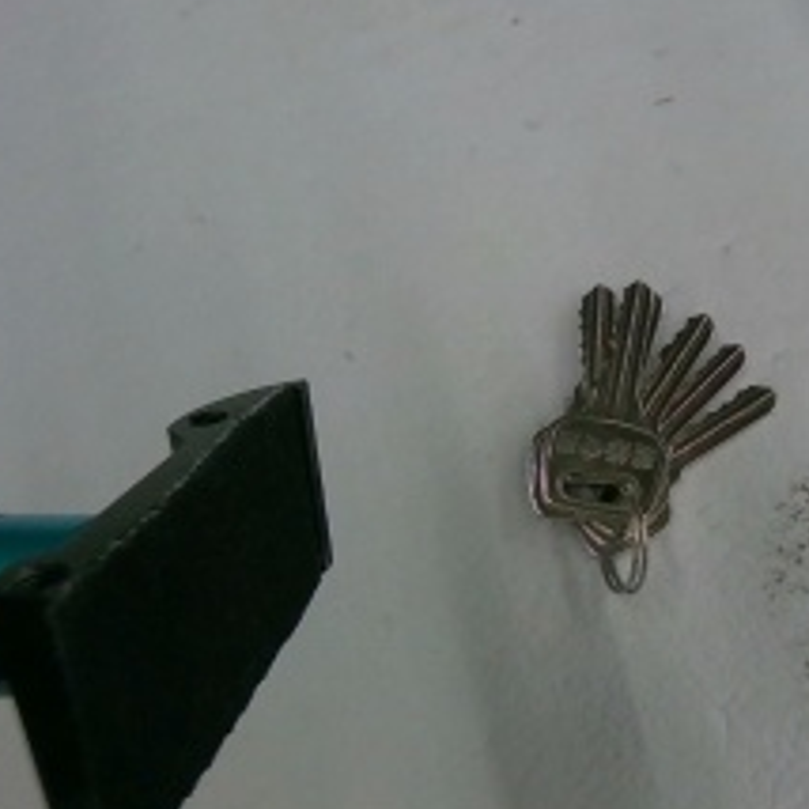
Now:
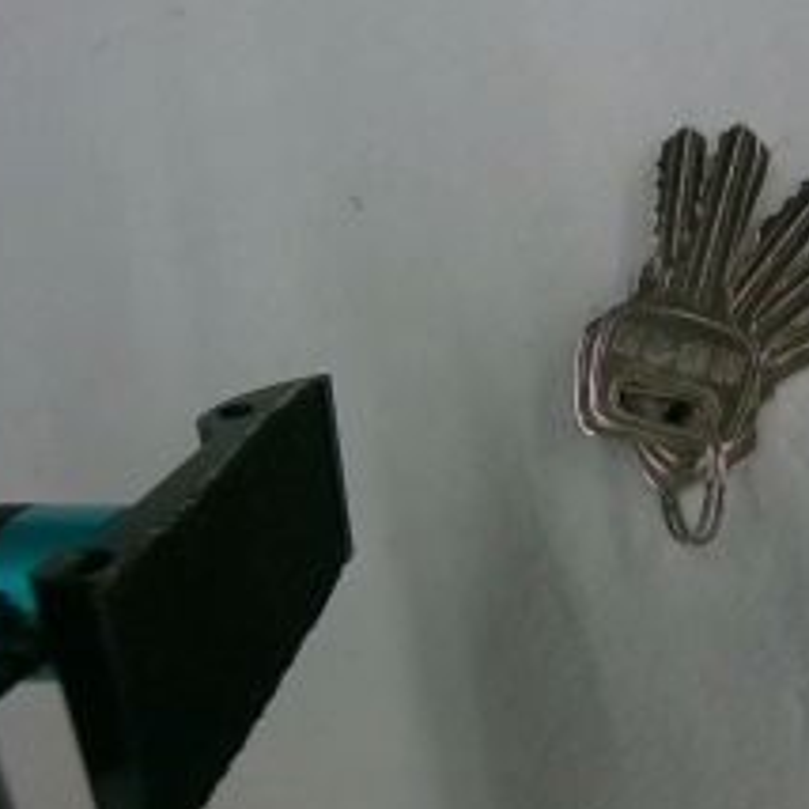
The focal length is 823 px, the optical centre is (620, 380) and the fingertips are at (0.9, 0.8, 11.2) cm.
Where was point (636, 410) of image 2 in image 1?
[577, 496]
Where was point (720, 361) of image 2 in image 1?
[637, 453]
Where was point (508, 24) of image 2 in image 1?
[460, 217]
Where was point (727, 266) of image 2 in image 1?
[637, 384]
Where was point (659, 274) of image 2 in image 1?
[587, 392]
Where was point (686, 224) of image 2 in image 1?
[604, 355]
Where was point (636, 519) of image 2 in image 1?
[583, 582]
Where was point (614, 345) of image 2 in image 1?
[557, 447]
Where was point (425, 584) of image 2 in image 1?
[419, 650]
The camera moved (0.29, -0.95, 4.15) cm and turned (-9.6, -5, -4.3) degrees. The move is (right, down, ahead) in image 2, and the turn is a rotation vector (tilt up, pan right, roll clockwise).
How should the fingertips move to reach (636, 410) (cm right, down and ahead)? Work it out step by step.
Match in image 1: (577, 496)
Lens distortion: small
With the camera's turn undone = (577, 496) rotated by (9.6, 5, 4.3) degrees = (646, 357)
Parallax in y = 357 − 410 = -53 px
Pixels from centre = 357 − 380 = -23 px
Depth = (focal length × move down − pixels from centre × move ahead) ÷ parallax = (823 × (-0.95) − (-23) × 4.15) ÷ (-53) = (-781.85 − (-95.45)) ÷ (-53) = -686.4 ÷ (-53) = 13.0 cm
Right of the camera = (x − centre x) × depth ÷ focal length = (636 − 620) × 13.0 ÷ 823 = 0.3 cm
Down from the camera = (y − centre y) × depth ÷ focal length = (410 − 380) × 13.0 ÷ 823 = 0.5 cm
From the fingertips = (right, down, depth) − fingertips = (0.3, 0.5, 13.0) − (0.9, 0.8, 11.2) = (-0.6, -0.3, 1.8) cm
Is that point where the fingertips would close? no
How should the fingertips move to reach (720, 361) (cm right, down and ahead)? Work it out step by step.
Match in image 1: (637, 453)
Lens distortion: small
With the camera's turn undone = (637, 453) rotated by (9.6, 5, 4.3) degrees = (709, 319)
Parallax in y = 319 − 361 = -42 px
Pixels from centre = 319 − 380 = -61 px
Depth = (focal length × move down − pixels from centre × move ahead) ÷ parallax = (823 × (-0.95) − (-61) × 4.15) ÷ (-42) = (-781.85 − (-253.15)) ÷ (-42) = -528.7 ÷ (-42) = 12.6 cm
Right of the camera = (x − centre x) × depth ÷ focal length = (720 − 620) × 12.6 ÷ 823 = 1.5 cm
Down from the camera = (y − centre y) × depth ÷ focal length = (361 − 380) × 12.6 ÷ 823 = -0.3 cm
From the fingertips = (right, down, depth) − fingertips = (1.5, -0.3, 12.6) − (0.9, 0.8, 11.2) = (0.6, -1.1, 1.4) cm
Is that point where the fingertips would close? no
